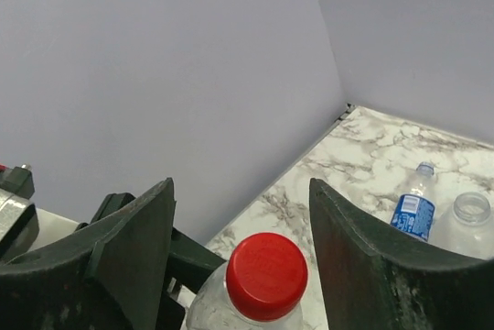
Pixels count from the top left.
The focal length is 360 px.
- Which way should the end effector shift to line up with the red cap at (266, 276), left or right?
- Right, that's it.
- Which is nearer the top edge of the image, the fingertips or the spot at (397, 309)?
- The fingertips are nearer the top of the image than the spot at (397, 309).
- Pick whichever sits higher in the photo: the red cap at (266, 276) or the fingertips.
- In the photo, the fingertips appear higher than the red cap at (266, 276).
